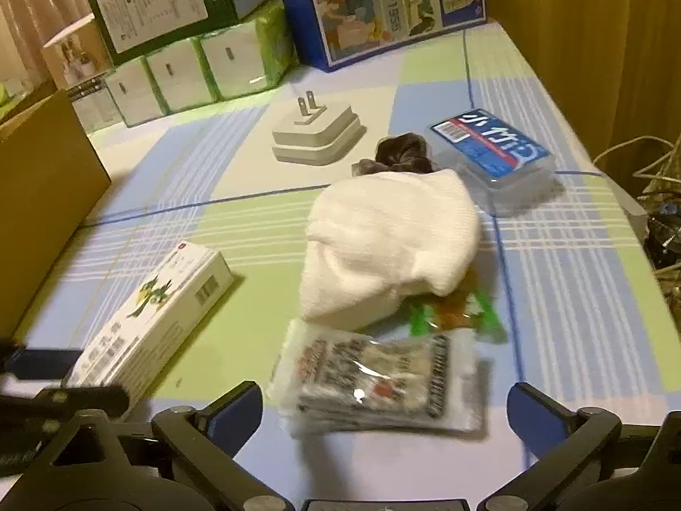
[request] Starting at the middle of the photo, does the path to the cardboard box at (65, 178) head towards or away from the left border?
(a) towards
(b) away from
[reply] a
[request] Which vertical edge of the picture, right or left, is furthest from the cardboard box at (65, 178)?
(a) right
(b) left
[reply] a
